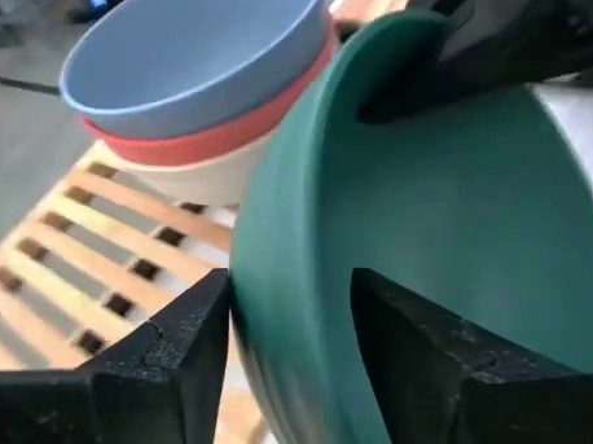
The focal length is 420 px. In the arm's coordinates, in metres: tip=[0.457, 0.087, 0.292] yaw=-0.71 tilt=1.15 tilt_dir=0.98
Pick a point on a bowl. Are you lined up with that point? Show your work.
Bowl: pixel (207, 42)
Where the gripper would land if lowered vertically: (292, 287)
Gap right in the image ≈ -0.047 m
Gap up in the image ≈ 0.217 m
Image right, in the arm's axes = (cos(yaw), sin(yaw)) = (cos(-0.71), sin(-0.71)) = (0.758, -0.652)
Image up, in the arm's axes = (-sin(yaw), cos(yaw)) = (0.652, 0.758)
Move = gap right × image right + gap up × image up = -0.047 × (0.758, -0.652) + 0.217 × (0.652, 0.758) = (0.106, 0.195) m
New position = tip + move = (0.457, 0.087) + (0.106, 0.195) = (0.563, 0.282) m
Distance to move = √(0.106² + 0.195²) = 0.222 m
Lined up (within 0.02 m)? 0.222 ≥ 0.02, so no
